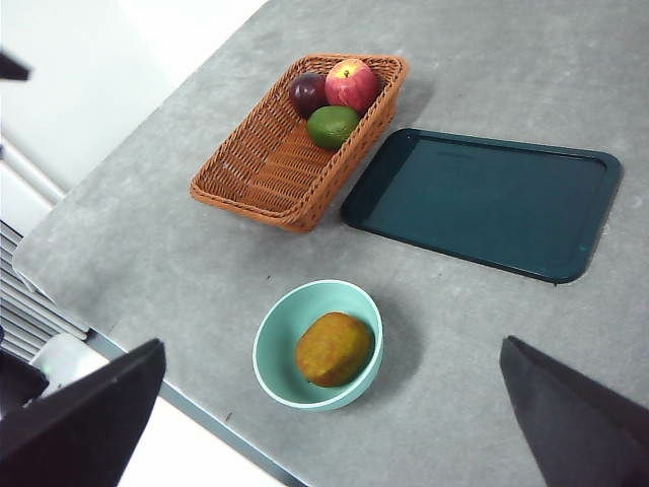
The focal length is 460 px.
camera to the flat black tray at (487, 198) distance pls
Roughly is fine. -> 49 cm.
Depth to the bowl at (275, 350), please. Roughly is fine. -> 43 cm.
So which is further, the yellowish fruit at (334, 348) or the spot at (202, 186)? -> The spot at (202, 186).
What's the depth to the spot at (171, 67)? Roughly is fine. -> 155 cm.
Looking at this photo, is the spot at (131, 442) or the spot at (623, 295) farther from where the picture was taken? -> The spot at (623, 295).
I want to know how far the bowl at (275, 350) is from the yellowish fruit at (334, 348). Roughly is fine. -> 6 cm.
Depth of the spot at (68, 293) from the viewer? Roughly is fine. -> 64 cm.
